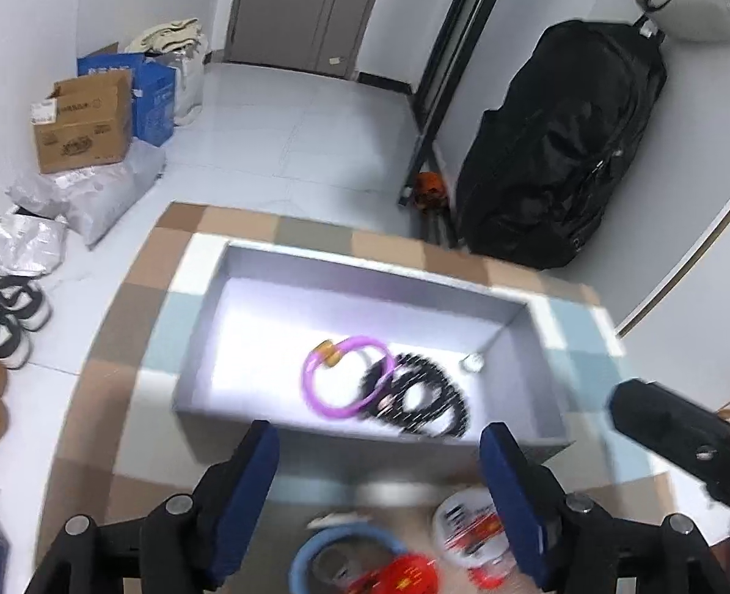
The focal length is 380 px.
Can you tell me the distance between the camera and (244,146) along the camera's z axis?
121.9 centimetres

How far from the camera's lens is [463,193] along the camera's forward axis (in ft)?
2.024

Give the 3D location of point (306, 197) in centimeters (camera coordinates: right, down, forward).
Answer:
(-17.2, -29.7, 108.7)

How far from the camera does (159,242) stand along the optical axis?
0.833ft

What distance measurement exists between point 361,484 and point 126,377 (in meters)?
0.143

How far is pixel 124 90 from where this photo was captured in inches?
28.51

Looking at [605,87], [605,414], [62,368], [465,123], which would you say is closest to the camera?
[605,414]

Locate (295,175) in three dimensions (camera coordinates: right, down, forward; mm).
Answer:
(-221, -390, 1155)

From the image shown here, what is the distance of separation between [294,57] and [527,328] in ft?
7.908

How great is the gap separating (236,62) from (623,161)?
93.26 inches

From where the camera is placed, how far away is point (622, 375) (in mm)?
288

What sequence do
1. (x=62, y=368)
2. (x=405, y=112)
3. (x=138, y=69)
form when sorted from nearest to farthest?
1. (x=62, y=368)
2. (x=138, y=69)
3. (x=405, y=112)

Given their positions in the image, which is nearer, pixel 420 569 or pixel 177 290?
pixel 420 569

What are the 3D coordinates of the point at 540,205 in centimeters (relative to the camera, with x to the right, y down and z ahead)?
(24.1, -13.1, 47.2)

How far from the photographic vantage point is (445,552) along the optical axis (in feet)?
0.510

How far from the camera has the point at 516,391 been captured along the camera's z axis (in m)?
0.208

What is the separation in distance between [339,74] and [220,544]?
2.518 meters

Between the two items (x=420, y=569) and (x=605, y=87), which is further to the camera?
(x=605, y=87)

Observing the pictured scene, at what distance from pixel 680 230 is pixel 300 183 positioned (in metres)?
1.017

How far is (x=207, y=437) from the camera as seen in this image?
13.7cm

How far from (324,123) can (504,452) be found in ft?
5.380

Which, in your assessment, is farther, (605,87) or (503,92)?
(503,92)

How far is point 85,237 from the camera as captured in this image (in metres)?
0.712
